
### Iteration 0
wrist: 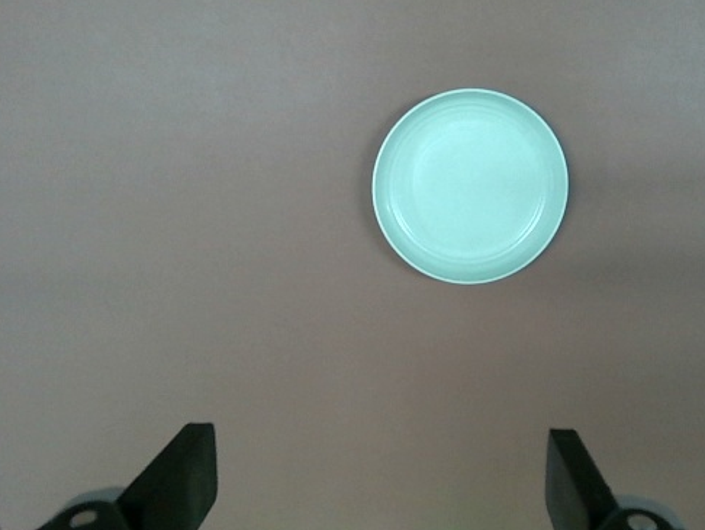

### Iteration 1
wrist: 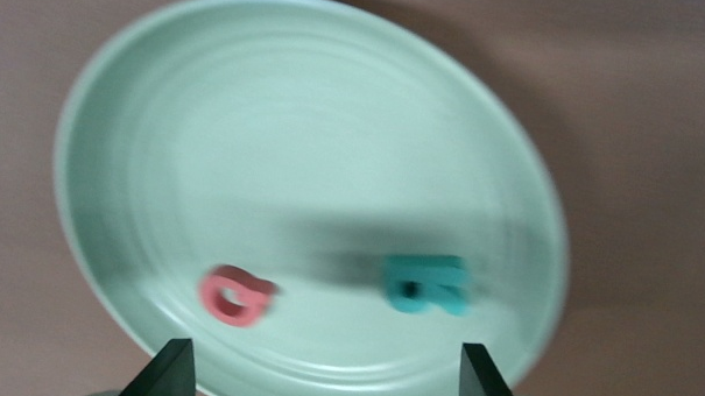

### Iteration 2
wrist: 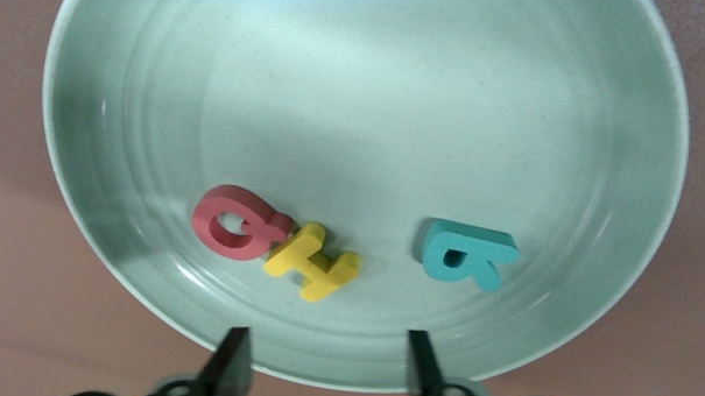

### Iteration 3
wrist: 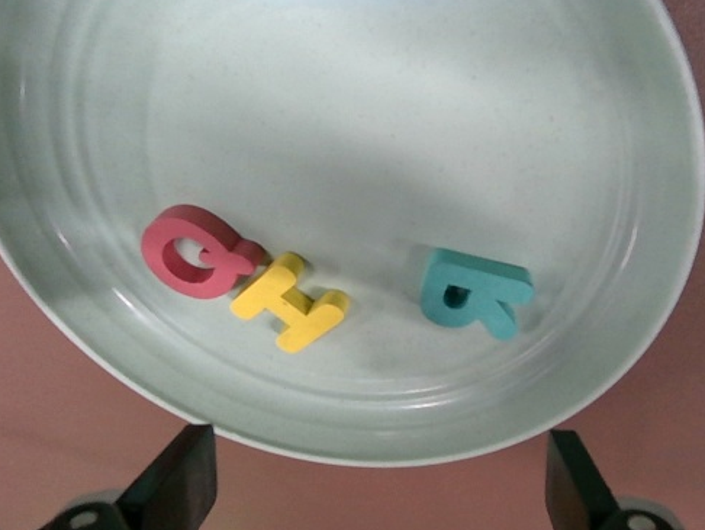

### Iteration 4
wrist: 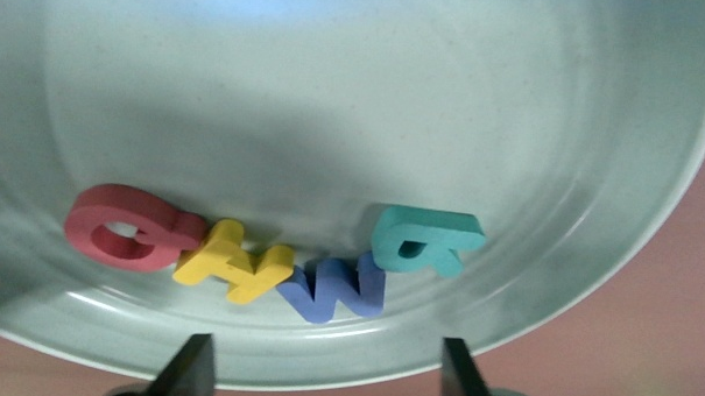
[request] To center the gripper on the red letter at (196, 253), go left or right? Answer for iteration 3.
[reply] Left, no doubt.
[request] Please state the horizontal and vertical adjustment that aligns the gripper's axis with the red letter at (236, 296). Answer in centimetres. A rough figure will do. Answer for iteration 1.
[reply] Just 5 centimeters to the left and 1 centimeter up.
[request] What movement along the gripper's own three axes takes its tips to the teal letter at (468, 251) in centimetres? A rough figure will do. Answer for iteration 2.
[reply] 5 centimeters to the right, 4 centimeters up and 1 centimeter forward, gripper frame.
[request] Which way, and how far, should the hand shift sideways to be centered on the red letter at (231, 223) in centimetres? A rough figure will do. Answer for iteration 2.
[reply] Around 4 centimeters to the left.
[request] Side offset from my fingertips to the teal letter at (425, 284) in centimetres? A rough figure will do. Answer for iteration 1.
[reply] 4 centimeters to the right.
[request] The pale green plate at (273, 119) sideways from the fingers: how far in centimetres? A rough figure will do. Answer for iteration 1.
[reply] That's 2 centimeters to the left.
